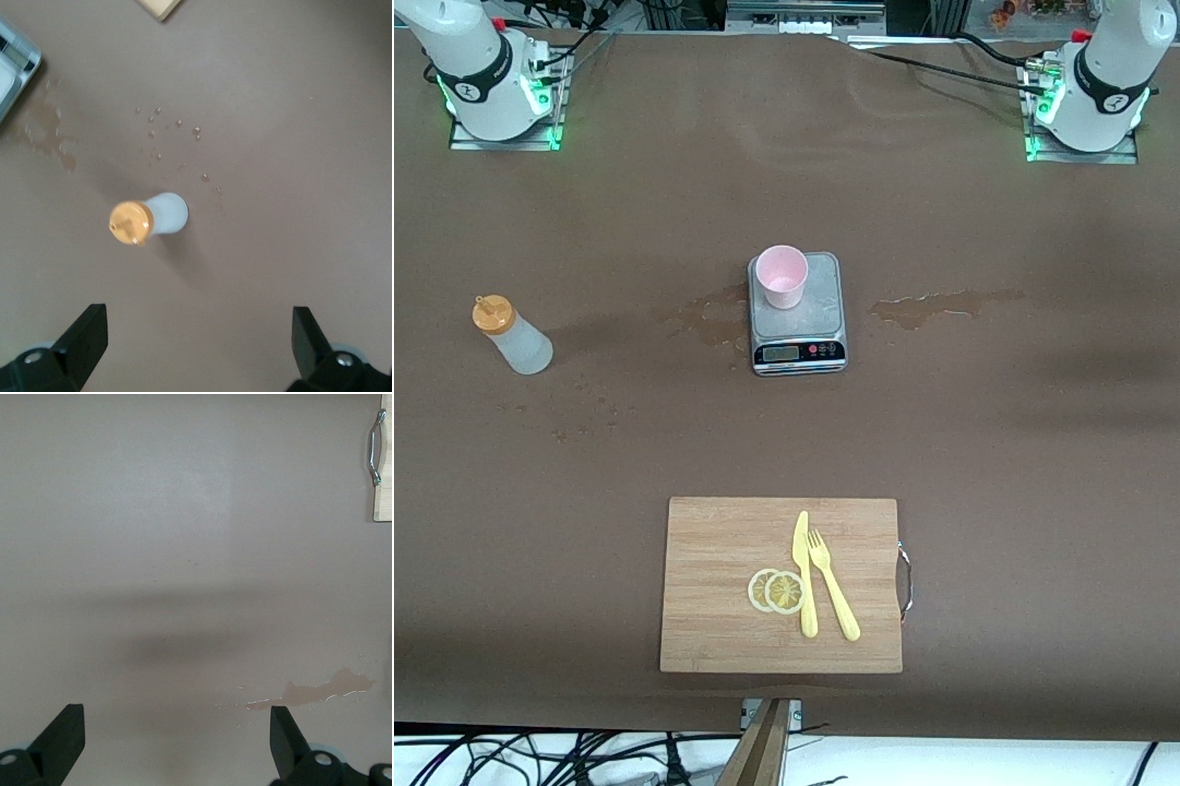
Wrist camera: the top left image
| gap fingertips the sauce bottle seen at (151, 216) | 26.4 cm |
